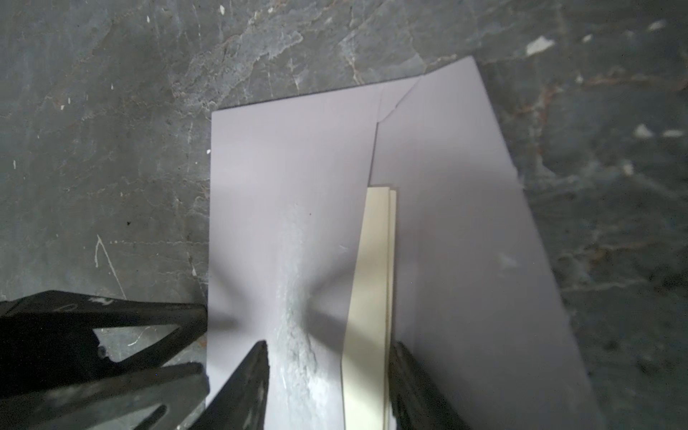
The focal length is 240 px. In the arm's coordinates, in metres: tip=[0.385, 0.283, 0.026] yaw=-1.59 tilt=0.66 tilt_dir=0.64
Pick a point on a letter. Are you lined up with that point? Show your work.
Letter: at (372, 278)
Going straight down, the gripper lands at: (338, 339)
Offset right in the image: about 0.015 m
Offset up in the image: about 0.026 m
Image right, in the arm's axes = (cos(yaw), sin(yaw)) = (cos(-1.59), sin(-1.59)) = (-0.019, -1.000)
Image up, in the arm's axes = (-sin(yaw), cos(yaw)) = (1.000, -0.019)
Move = offset right * image right + offset up * image up = 0.015 * (-0.019, -1.000) + 0.026 * (1.000, -0.019) = (0.026, -0.015) m
Goal = tip + move = (0.385, 0.283) + (0.026, -0.015) = (0.411, 0.268) m
Length of the move = sqrt(0.026^2 + (-0.015)^2) = 0.030 m
Lined up (within 0.02 m)? 0.030 >= 0.02, so no
